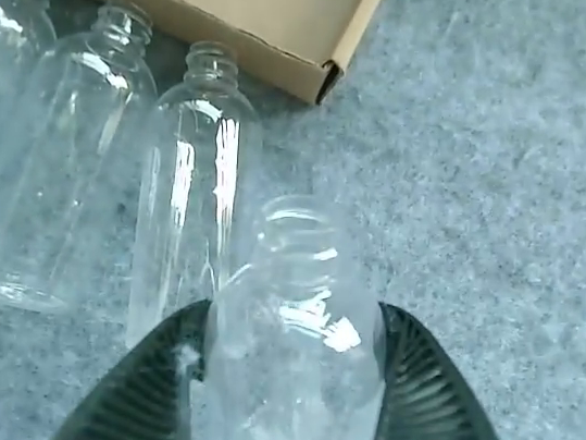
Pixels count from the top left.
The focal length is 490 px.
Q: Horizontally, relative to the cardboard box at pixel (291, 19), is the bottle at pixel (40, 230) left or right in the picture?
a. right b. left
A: b. left
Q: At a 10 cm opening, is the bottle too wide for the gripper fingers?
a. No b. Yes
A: a. No
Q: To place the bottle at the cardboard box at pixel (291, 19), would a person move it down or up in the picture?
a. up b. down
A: a. up
